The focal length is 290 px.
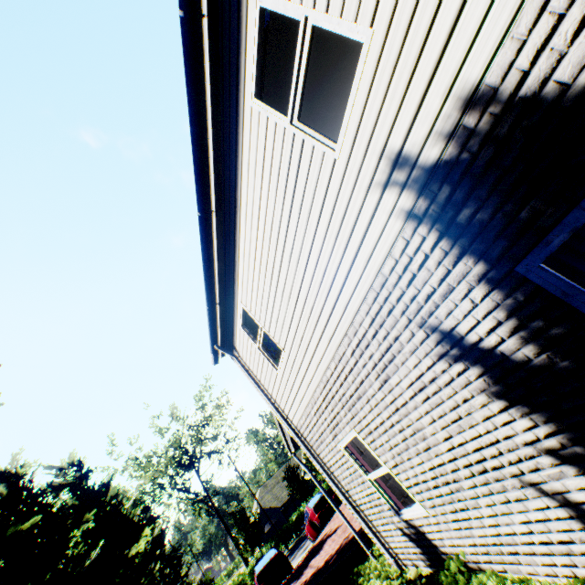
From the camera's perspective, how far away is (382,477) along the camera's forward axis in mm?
7402

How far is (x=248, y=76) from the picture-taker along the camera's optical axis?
3559mm

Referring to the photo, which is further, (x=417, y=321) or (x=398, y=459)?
(x=398, y=459)

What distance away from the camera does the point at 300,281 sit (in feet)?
14.9

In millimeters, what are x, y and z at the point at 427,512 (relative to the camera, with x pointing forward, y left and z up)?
(4539, -2092, -3411)

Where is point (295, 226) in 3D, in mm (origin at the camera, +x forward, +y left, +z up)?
(4070, -45, 922)

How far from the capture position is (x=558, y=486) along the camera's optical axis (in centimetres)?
275

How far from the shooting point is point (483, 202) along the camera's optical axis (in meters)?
2.25

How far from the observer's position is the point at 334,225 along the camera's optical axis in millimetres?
3516

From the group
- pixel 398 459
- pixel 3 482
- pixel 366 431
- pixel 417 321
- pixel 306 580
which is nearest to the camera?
pixel 417 321

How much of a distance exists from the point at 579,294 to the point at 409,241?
129 centimetres

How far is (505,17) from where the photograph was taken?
1756mm

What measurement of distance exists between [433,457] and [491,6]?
4534 millimetres

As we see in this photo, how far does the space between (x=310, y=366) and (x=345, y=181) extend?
3495 millimetres

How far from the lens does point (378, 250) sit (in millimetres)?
3176

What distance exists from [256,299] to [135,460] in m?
40.9

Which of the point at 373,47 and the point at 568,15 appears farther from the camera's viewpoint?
the point at 373,47

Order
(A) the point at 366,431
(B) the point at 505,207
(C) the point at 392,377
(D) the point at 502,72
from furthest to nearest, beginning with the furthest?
(A) the point at 366,431, (C) the point at 392,377, (B) the point at 505,207, (D) the point at 502,72

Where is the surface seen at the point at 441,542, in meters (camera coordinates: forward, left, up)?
(4.62, -2.35, -3.95)

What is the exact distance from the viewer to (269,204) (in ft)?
14.2

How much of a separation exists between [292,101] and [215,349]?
7.16 metres

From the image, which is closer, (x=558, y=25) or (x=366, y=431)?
(x=558, y=25)

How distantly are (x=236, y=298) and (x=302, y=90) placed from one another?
4.57 m
